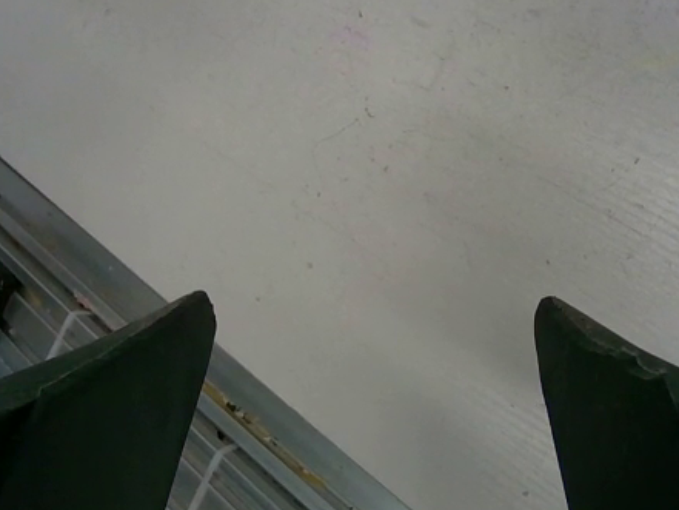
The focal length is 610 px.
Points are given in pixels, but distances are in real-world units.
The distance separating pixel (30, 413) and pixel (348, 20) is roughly 297 mm.
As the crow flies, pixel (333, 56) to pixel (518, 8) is 104 mm.
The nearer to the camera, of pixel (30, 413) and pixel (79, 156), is pixel (30, 413).
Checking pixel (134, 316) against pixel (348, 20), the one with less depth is pixel (348, 20).
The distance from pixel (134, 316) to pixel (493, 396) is 234 mm.
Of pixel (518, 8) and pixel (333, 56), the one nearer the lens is pixel (518, 8).
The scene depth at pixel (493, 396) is 274 mm.
